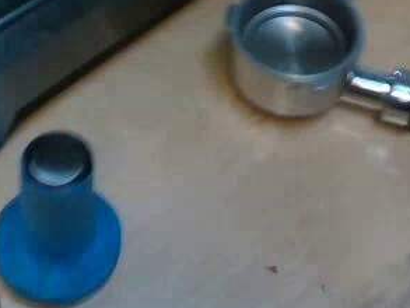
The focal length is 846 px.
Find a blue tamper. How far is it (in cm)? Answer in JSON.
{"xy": [56, 220], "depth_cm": 29.8}
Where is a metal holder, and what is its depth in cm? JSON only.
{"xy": [295, 45], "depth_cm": 39.8}
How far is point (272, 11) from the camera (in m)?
0.400
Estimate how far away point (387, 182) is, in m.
0.383
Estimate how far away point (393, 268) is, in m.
0.359
